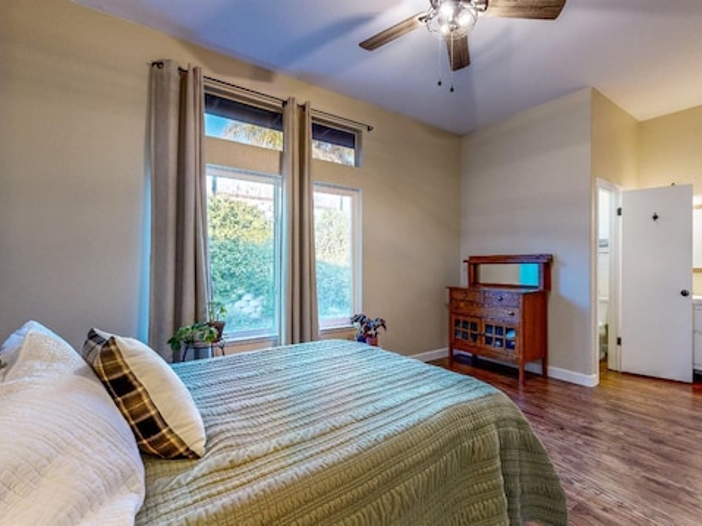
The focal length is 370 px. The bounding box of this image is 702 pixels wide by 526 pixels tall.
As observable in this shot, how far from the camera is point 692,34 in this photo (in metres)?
2.38

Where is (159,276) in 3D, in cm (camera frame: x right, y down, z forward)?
(-132, 9, 274)

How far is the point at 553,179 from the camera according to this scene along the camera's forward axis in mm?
3518

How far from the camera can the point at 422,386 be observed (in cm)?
152

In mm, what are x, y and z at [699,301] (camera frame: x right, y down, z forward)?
(3402, 371, 3201)

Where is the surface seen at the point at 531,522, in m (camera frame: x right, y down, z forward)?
(0.80, 1.15, 1.54)

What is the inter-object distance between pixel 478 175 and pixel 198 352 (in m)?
3.54

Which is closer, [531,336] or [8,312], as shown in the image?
[8,312]

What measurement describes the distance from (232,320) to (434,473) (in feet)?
7.98

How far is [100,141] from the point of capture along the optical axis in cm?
269

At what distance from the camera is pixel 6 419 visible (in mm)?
763

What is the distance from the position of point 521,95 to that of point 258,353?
3.36 m

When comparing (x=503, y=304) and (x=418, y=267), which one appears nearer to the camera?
(x=503, y=304)

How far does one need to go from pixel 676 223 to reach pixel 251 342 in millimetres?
4153

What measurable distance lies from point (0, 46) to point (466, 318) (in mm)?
4141

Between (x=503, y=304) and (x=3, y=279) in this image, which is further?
(x=503, y=304)

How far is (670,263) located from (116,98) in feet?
16.1

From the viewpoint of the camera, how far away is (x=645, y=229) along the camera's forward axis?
3.44 meters

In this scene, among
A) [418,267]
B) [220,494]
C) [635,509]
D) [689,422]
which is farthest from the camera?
[418,267]

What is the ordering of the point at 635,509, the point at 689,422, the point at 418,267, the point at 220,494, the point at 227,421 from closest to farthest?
the point at 220,494, the point at 227,421, the point at 635,509, the point at 689,422, the point at 418,267

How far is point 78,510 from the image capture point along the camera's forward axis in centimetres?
70

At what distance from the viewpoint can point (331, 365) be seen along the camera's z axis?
74.0 inches

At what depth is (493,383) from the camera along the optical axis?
3.44 metres
